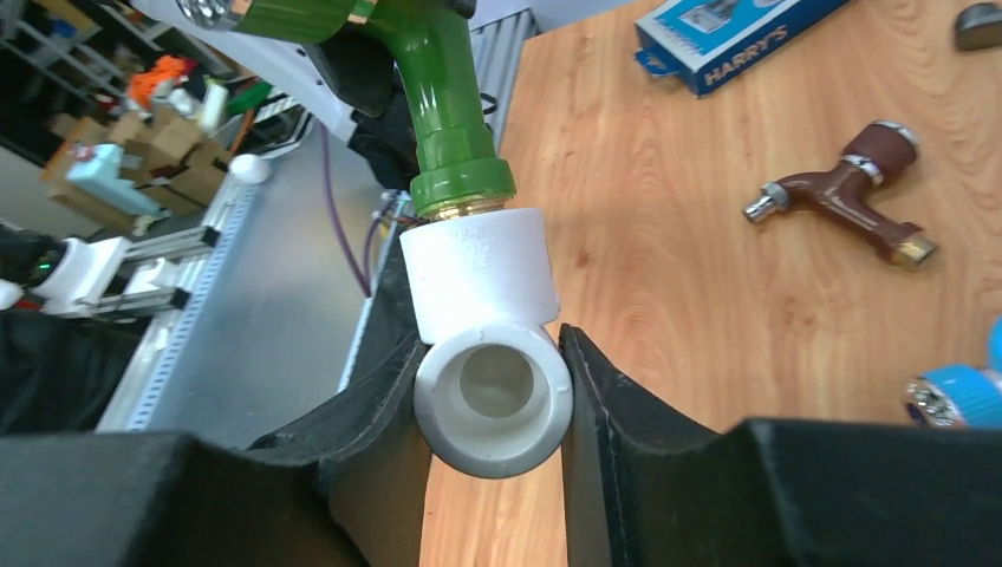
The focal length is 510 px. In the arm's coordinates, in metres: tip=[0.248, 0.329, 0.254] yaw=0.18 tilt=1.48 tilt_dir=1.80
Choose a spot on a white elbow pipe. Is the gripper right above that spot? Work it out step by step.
White elbow pipe: at (485, 306)
Where the gripper would land: (475, 341)
Error right in the image ~ 0.018 m
Error up in the image ~ -0.007 m (measured in the arm's xy plane; from this camera angle, the point appears above the landing spot)
Image right, in the arm's axes = (cos(yaw), sin(yaw)) = (cos(0.18), sin(0.18)) = (0.984, 0.179)
Image up, in the arm's axes = (-sin(yaw), cos(yaw)) = (-0.179, 0.984)
Move = error right * image right + error up * image up = 0.018 * (0.984, 0.179) + (-0.007) * (-0.179, 0.984) = (0.019, -0.004) m
New position = tip + move = (0.248, 0.329) + (0.019, -0.004) = (0.267, 0.325) m
Length of the move = sqrt(0.019**2 + (-0.004)**2) = 0.019 m
Lined up (within 0.02 m)? 0.019 < 0.02, so yes
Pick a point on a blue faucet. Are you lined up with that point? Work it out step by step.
Blue faucet: at (958, 392)
Where the gripper would land: (475, 341)
Error right in the image ~ 0.163 m
Error up in the image ~ 0.025 m (measured in the arm's xy plane; from this camera angle, the point appears below the landing spot)
Image right, in the arm's axes = (cos(yaw), sin(yaw)) = (cos(0.18), sin(0.18)) = (0.984, 0.179)
Image up, in the arm's axes = (-sin(yaw), cos(yaw)) = (-0.179, 0.984)
Move = error right * image right + error up * image up = 0.163 * (0.984, 0.179) + 0.025 * (-0.179, 0.984) = (0.156, 0.054) m
New position = tip + move = (0.248, 0.329) + (0.156, 0.054) = (0.404, 0.383) m
Length of the move = sqrt(0.156**2 + 0.054**2) = 0.165 m
Lined up (within 0.02 m)? 0.165 >= 0.02, so no
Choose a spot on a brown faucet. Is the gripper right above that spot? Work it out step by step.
Brown faucet: at (850, 189)
Where the gripper would land: (475, 341)
Error right in the image ~ 0.167 m
Error up in the image ~ 0.171 m
Image right, in the arm's axes = (cos(yaw), sin(yaw)) = (cos(0.18), sin(0.18)) = (0.984, 0.179)
Image up, in the arm's axes = (-sin(yaw), cos(yaw)) = (-0.179, 0.984)
Move = error right * image right + error up * image up = 0.167 * (0.984, 0.179) + 0.171 * (-0.179, 0.984) = (0.134, 0.198) m
New position = tip + move = (0.248, 0.329) + (0.134, 0.198) = (0.382, 0.527) m
Length of the move = sqrt(0.134**2 + 0.198**2) = 0.239 m
Lined up (within 0.02 m)? 0.239 >= 0.02, so no
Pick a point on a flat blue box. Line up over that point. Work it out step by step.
Flat blue box: at (733, 34)
Where the gripper would land: (475, 341)
Error right in the image ~ 0.140 m
Error up in the image ~ 0.358 m
Image right, in the arm's axes = (cos(yaw), sin(yaw)) = (cos(0.18), sin(0.18)) = (0.984, 0.179)
Image up, in the arm's axes = (-sin(yaw), cos(yaw)) = (-0.179, 0.984)
Move = error right * image right + error up * image up = 0.140 * (0.984, 0.179) + 0.358 * (-0.179, 0.984) = (0.074, 0.377) m
New position = tip + move = (0.248, 0.329) + (0.074, 0.377) = (0.322, 0.706) m
Length of the move = sqrt(0.074**2 + 0.377**2) = 0.384 m
Lined up before the move (within 0.02 m)? 0.384 >= 0.02, so no
